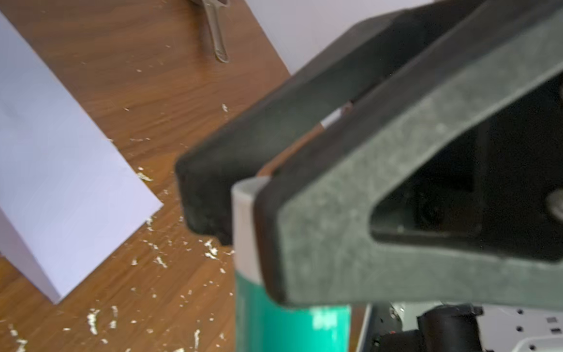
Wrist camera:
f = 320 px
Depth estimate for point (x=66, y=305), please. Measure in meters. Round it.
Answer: 0.22 meters.
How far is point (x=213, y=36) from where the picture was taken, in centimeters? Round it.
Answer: 42 centimeters.
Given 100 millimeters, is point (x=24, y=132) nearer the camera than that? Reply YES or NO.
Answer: NO.
